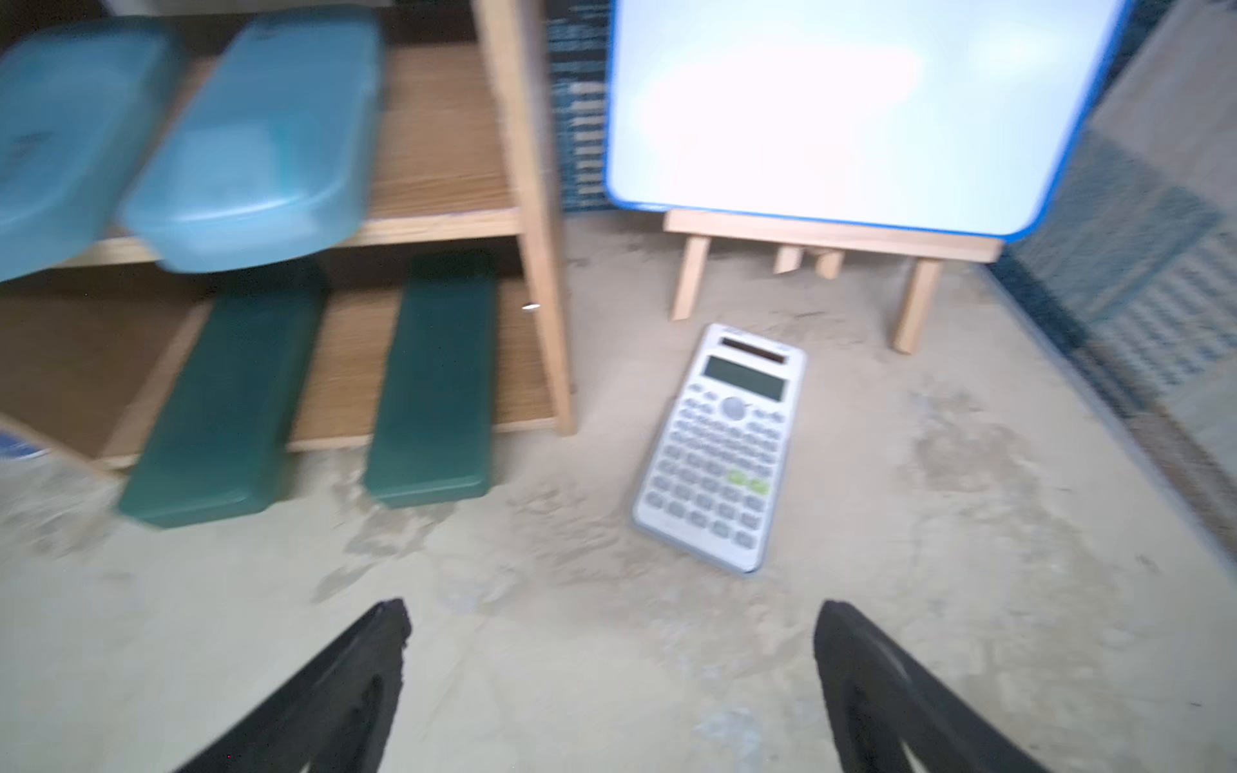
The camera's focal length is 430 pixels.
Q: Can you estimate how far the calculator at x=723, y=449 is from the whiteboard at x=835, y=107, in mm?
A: 224 millimetres
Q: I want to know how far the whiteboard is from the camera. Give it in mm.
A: 287 millimetres
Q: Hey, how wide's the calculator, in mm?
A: 85 millimetres
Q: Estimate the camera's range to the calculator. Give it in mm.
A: 294 millimetres
